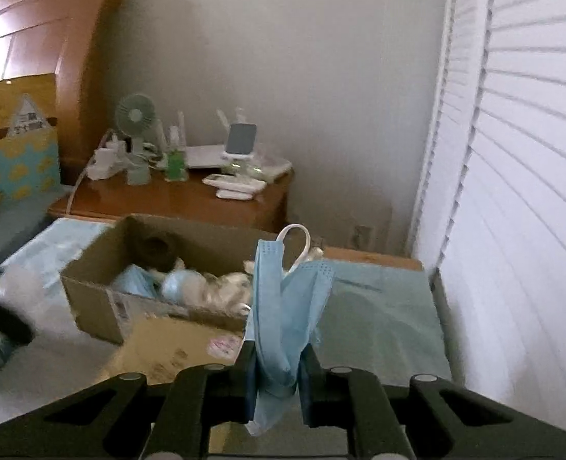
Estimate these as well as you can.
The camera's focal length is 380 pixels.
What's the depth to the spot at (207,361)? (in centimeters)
24.3 centimeters
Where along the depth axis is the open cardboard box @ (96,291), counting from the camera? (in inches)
11.7 inches
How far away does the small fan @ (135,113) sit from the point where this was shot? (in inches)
31.8 inches
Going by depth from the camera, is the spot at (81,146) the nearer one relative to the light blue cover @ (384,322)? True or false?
False
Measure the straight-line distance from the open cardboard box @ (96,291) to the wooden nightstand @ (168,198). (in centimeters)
51.1 centimeters
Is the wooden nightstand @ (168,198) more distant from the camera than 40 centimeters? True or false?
True
